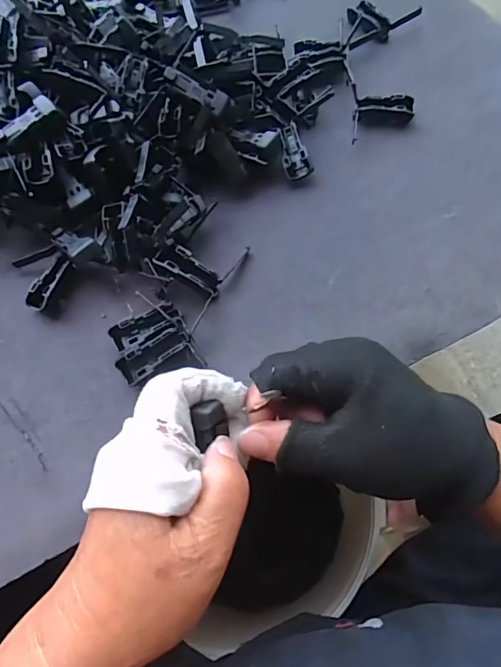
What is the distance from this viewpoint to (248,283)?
1.096 ft

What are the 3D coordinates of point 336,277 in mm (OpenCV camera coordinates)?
(62, -40, 333)

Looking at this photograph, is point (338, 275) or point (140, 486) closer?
point (140, 486)

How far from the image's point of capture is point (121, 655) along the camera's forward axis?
172 millimetres

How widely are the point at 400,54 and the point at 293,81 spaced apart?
12.7 centimetres

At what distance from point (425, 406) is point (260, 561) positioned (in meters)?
0.466

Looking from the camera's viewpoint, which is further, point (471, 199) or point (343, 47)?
point (343, 47)

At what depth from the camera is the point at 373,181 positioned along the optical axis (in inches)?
14.49

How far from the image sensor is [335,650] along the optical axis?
212mm

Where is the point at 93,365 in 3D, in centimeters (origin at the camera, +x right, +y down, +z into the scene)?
(-10.8, 2.2, 31.7)

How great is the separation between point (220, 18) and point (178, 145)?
208 mm

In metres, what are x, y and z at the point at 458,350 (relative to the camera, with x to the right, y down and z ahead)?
(0.386, 0.032, 0.853)

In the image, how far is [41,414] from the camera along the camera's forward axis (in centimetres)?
30.3

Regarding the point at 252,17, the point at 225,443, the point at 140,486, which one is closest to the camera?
the point at 140,486

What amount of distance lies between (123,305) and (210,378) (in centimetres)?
13.6

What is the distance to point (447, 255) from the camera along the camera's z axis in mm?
334

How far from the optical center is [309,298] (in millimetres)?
325

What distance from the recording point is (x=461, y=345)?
0.852m

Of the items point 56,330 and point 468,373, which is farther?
point 468,373

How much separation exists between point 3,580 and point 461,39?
0.549m

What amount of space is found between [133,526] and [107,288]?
0.201 m

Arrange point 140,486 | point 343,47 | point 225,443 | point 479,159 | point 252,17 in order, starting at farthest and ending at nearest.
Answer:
point 252,17 > point 343,47 > point 479,159 > point 225,443 > point 140,486

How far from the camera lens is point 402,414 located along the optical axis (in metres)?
0.206
